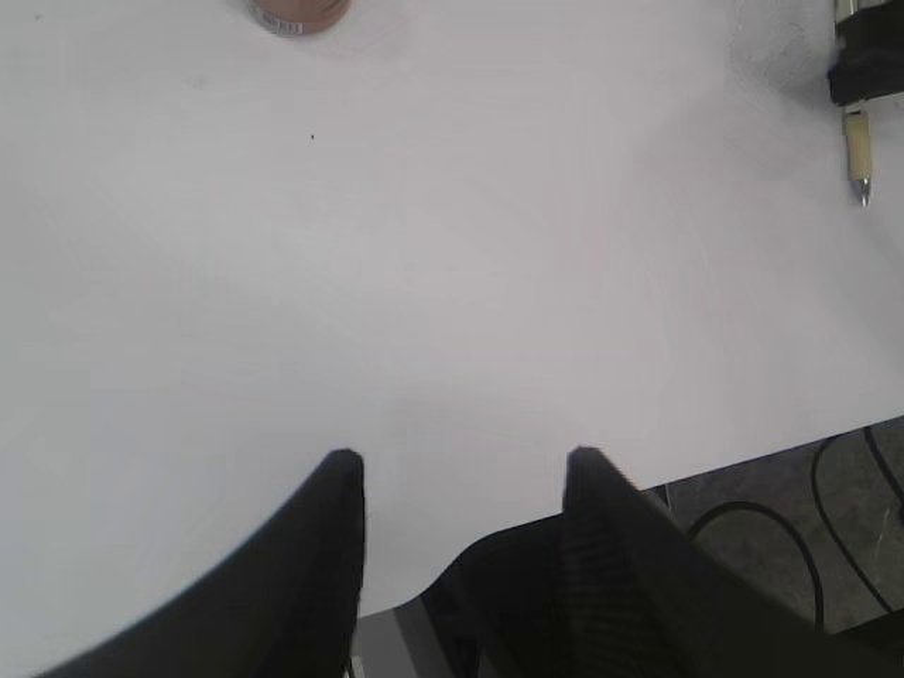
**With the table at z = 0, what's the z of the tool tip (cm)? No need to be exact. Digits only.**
25

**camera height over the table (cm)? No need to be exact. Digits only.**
36

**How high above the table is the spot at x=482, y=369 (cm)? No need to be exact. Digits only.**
0

